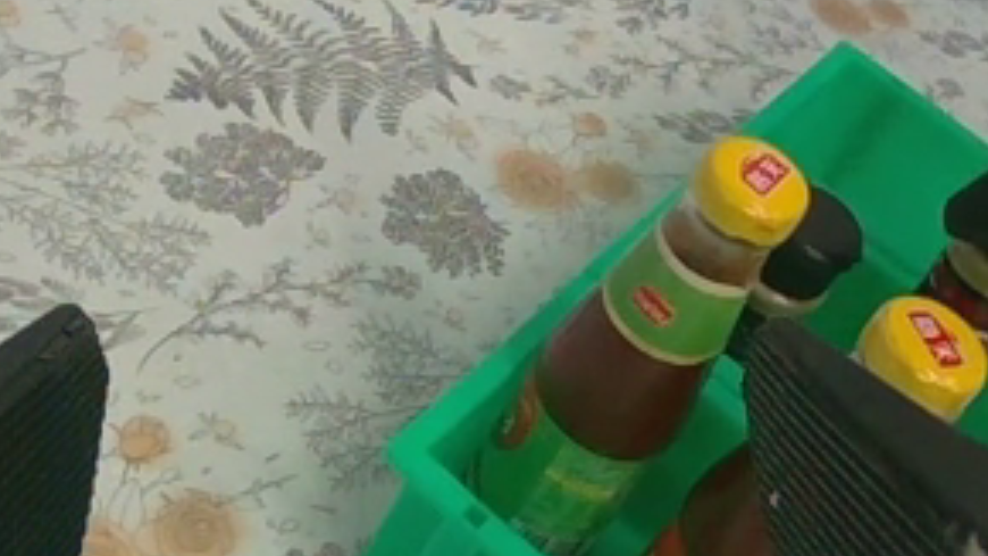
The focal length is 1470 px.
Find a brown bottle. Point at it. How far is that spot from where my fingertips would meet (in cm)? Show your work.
Where the fingertips would meet: pixel (428, 337), depth ≈ 14.9 cm
Brown bottle: pixel (597, 411), depth ≈ 46.1 cm
Forward = object depth − fingertip depth = 46.1 − 14.9 = 31.2 cm
Right of the fingertips ≈ 4.9 cm
Down from the fingertips ≈ 6.3 cm
Straight-line distance = √(forward² + right² + down²) = √(31.2² + 4.9² + 6.3²) = 32.2 cm
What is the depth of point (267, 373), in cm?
55.3
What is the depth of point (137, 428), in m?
0.519
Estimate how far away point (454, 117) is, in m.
0.693
